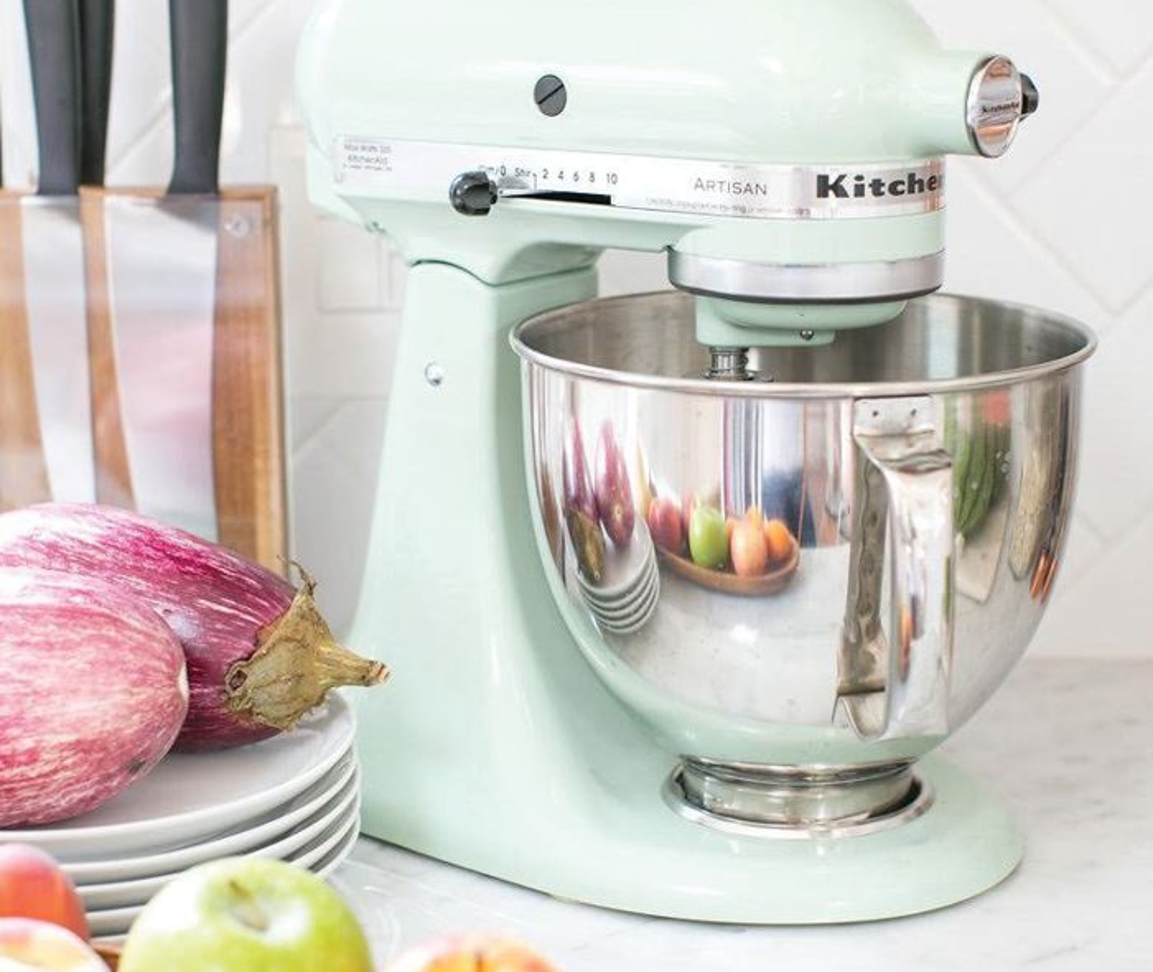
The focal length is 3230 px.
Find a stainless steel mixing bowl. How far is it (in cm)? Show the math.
Location: (804, 536)
Endpoints: (547, 560), (1066, 511)
Apparent size = sqrt((1066 - 547)^2 + (560 - 511)^2) = 521 px
Real size: about 20.6 cm
Depth = focal length * real size / apparent size = 3230 * 20.6 / 521 = 127.7 cm
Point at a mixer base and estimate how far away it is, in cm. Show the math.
Location: (742, 865)
Endpoints: (366, 826), (1018, 860)
Apparent size = sqrt((1018 - 366)^2 + (860 - 826)^2) = 653 px
Real size: about 27.0 cm
Depth = focal length * real size / apparent size = 3230 * 27.0 / 653 = 133.6 cm
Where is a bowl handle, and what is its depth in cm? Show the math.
Location: (916, 574)
Endpoints: (896, 738), (903, 399)
Apparent size = sqrt((903 - 896)^2 + (738 - 399)^2) = 339 px
Real size: about 13.1 cm
Depth = focal length * real size / apparent size = 3230 * 13.1 / 339 = 124.8 cm
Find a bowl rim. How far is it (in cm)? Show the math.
Location: (806, 389)
Endpoints: (514, 350), (1082, 359)
Apparent size = sqrt((1082 - 514)^2 + (359 - 350)^2) = 568 px
Real size: about 21.9 cm
Depth = focal length * real size / apparent size = 3230 * 21.9 / 568 = 124.5 cm
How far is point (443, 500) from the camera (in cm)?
139.5
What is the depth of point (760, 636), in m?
1.270
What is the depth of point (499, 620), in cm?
138.0
